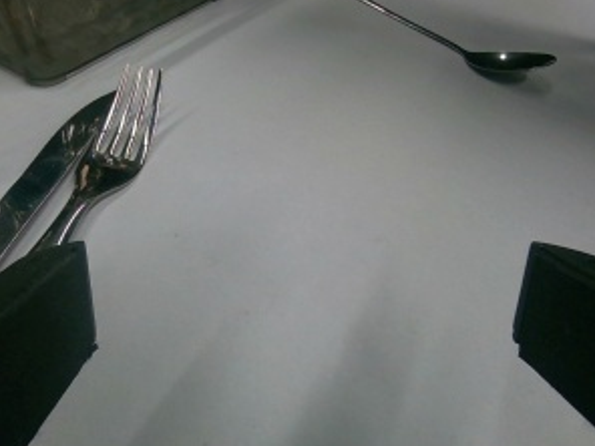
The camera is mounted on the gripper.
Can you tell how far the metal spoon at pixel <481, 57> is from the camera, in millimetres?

282mm from the camera.

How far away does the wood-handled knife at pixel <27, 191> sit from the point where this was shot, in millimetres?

Roughly 152mm from the viewpoint.

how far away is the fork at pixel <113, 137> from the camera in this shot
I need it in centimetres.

Around 18.2cm.

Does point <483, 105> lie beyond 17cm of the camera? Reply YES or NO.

YES

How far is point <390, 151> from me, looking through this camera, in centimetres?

Depth: 21.6cm.

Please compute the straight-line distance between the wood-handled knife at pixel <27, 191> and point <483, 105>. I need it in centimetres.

Around 23.9cm.

